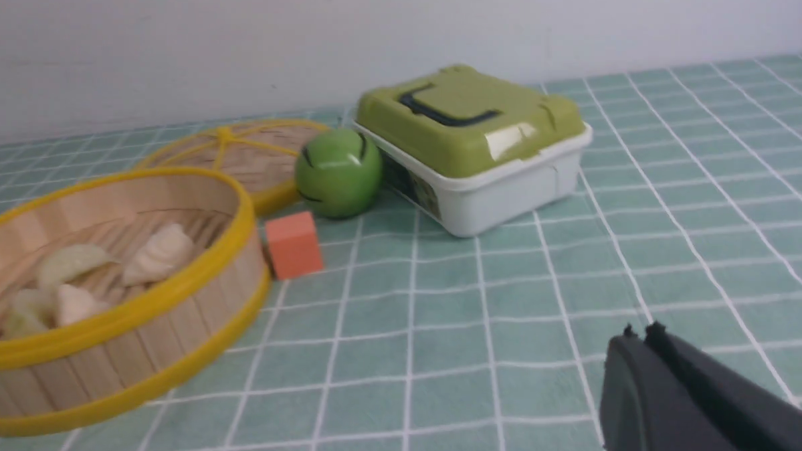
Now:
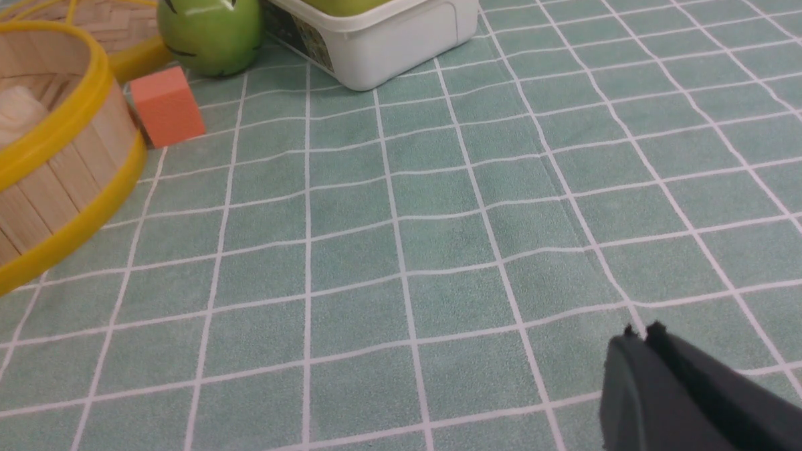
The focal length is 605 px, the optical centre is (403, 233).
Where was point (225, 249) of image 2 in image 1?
[333, 380]
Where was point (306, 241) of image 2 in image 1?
[406, 378]
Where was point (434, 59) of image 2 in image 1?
[533, 212]
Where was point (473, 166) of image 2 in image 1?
[569, 317]
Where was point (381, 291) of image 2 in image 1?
[476, 434]
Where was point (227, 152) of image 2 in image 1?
[341, 288]
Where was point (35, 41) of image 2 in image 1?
[190, 184]
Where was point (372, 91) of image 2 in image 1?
[474, 238]
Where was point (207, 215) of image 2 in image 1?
[319, 346]
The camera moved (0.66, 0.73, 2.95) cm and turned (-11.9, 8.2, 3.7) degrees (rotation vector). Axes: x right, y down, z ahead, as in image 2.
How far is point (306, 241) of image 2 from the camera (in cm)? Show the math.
Same point in image 1: (406, 378)
Lens distortion: small
With the camera's turn undone = (406, 378) rotated by (11.9, -8.2, -3.7) degrees = (325, 253)
Shift in x = 325 - 306 = 19 px
Pixels from centre = 325 - 403 = -78 px
Depth = (focal length * move right - pixels from centre * move ahead) / shift = (605 * 0.66 - (-78) * 2.95) / 19 = (399.3 - (-230.1)) / 19 = 629.4 / 19 = 33.1 cm
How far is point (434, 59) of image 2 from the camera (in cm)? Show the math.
Same point in image 1: (533, 212)
Lens distortion: small
With the camera's turn undone = (533, 212) rotated by (11.9, -8.2, -3.7) degrees = (441, 79)
Shift in y = 79 - 59 = 20 px
Pixels from centre = 79 - 233 = -154 px
Depth = (focal length * move down - pixels from centre * move ahead) / shift = (605 * 0.73 - (-154) * 2.95) / 20 = (441.65 - (-454.3)) / 20 = 895.95 / 20 = 44.8 cm
